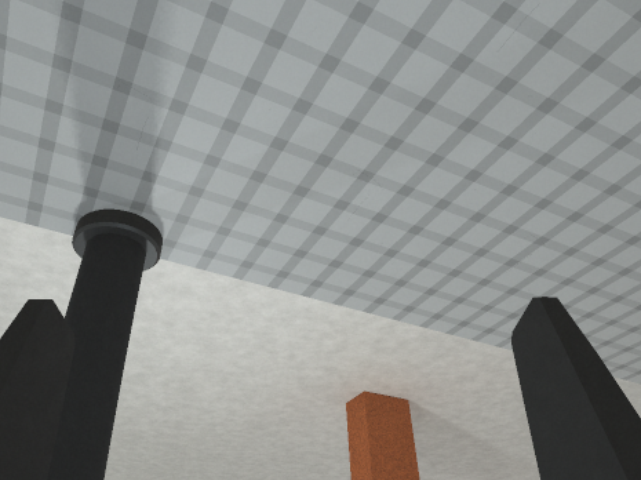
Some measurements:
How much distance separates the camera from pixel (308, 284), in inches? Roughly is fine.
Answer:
Depth: 26 inches.
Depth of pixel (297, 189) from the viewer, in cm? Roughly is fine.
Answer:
52 centimeters.
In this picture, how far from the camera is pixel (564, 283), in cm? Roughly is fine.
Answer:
Somewhere near 67 centimeters.
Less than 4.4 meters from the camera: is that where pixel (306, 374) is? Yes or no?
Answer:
Yes
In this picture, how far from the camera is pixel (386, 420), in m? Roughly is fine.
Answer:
I'd say 2.78 meters.
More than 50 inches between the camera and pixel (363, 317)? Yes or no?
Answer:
Yes
